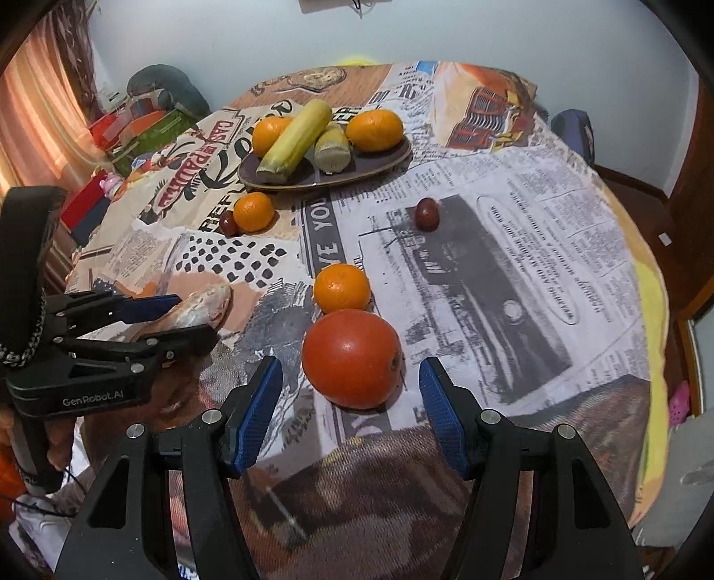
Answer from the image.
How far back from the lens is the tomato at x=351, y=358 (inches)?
4.5in

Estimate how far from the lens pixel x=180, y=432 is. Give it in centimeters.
6.7cm

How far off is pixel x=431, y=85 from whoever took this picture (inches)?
14.7in

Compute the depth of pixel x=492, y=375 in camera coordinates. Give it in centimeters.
13.0cm

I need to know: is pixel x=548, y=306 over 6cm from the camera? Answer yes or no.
yes

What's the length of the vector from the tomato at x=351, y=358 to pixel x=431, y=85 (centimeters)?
50.3cm

